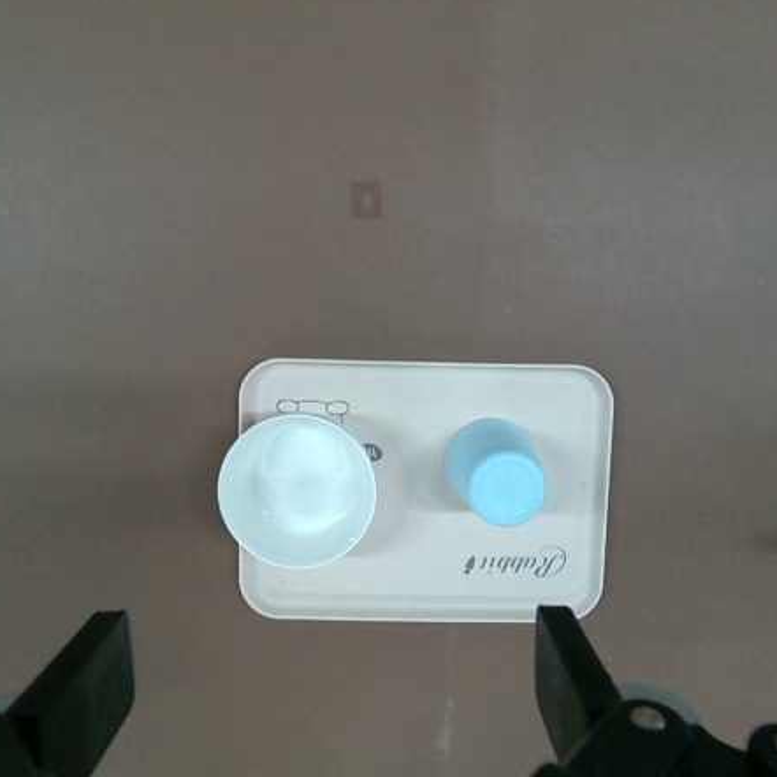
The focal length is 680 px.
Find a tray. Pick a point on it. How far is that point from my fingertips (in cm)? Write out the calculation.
Where the fingertips would meet: pixel (337, 620), depth ≈ 16.4 cm
Tray: pixel (431, 561), depth ≈ 57.6 cm
Ahead = object depth − fingertip depth = 57.6 − 16.4 = 41.2 cm
Right of the fingertips ≈ 5.4 cm
Down from the fingertips ≈ 10.6 cm
Straight-line distance = √(ahead² + right² + down²) = √(41.2² + 5.4² + 10.6²) = 42.9 cm
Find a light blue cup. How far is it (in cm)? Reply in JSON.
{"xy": [493, 468], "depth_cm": 48.0}
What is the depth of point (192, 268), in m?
0.552
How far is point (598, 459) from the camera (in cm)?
56.8
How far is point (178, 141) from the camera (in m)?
0.542
